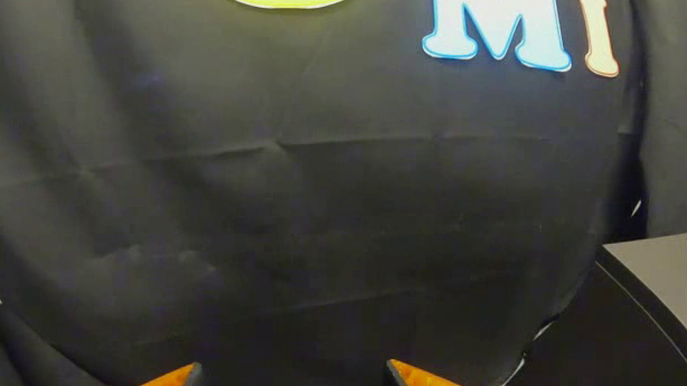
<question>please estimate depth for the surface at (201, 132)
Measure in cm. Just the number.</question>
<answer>54.4</answer>
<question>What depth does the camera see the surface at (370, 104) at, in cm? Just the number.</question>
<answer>62.6</answer>
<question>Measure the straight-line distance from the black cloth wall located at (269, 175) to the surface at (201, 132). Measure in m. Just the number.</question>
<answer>0.139</answer>
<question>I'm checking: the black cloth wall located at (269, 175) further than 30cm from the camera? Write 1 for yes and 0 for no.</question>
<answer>1</answer>
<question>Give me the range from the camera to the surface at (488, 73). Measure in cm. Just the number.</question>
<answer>65.4</answer>
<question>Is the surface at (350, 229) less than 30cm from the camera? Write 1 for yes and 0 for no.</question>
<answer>0</answer>
